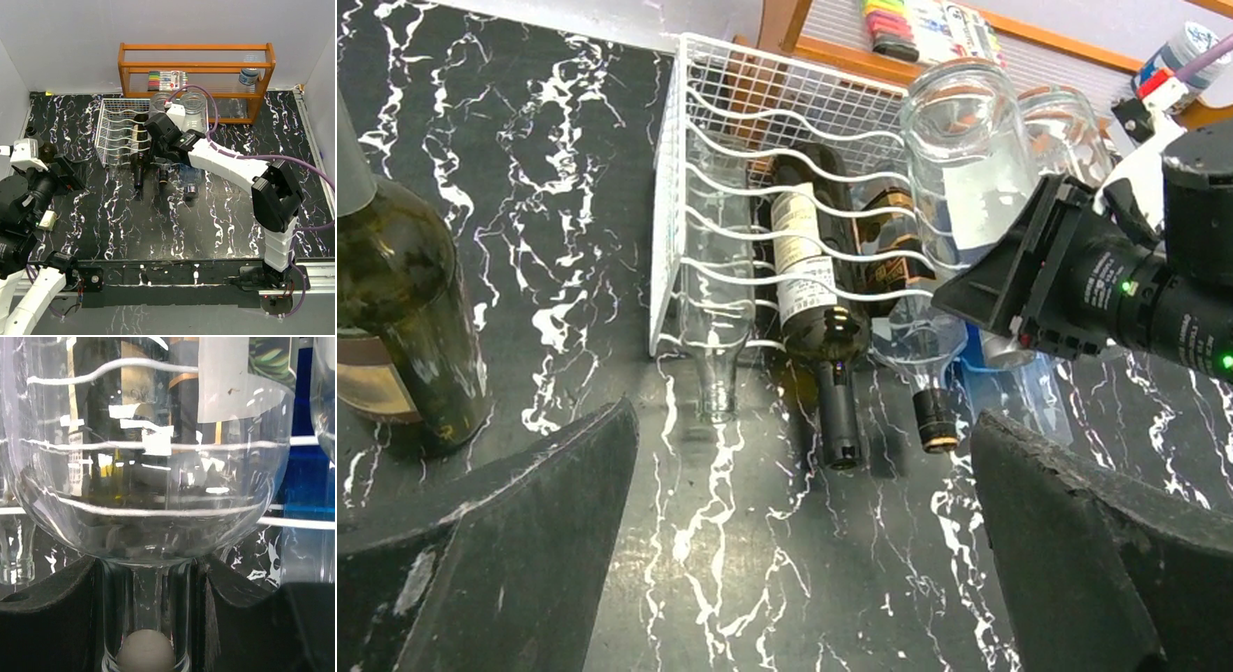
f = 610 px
left or right from the fingertips to the upright green bottle located at (x=359, y=280)	Left
the upright green bottle located at (x=359, y=280) forward separation from the fingertips along the gripper's pointing direction	0.089 m
